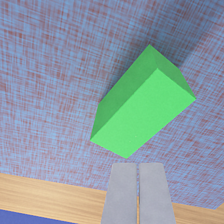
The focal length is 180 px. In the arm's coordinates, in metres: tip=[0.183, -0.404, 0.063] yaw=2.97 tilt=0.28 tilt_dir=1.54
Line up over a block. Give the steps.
Block: at (140, 104)
Spot straight below the gripper: (133, 100)
Offset right in the picture ≈ 0.006 m
Offset up in the picture ≈ -0.003 m
Picture right, in the arm's axes = (cos(yaw), sin(yaw)) = (cos(2.97), sin(2.97)) = (-0.985, 0.171)
Picture up, in the arm's axes = (-sin(yaw), cos(yaw)) = (-0.171, -0.985)
Move = offset right × picture right + offset up × picture up = 0.006 × (-0.985, 0.171) + (-0.003) × (-0.171, -0.985) = (-0.005, 0.004) m
New position = tip + move = (0.183, -0.404) + (-0.005, 0.004) = (0.178, -0.400) m
Distance to move = √((-0.005)² + 0.004²) = 0.006 m
Lined up before moving (within 0.02 m)? 0.006 < 0.02, so yes
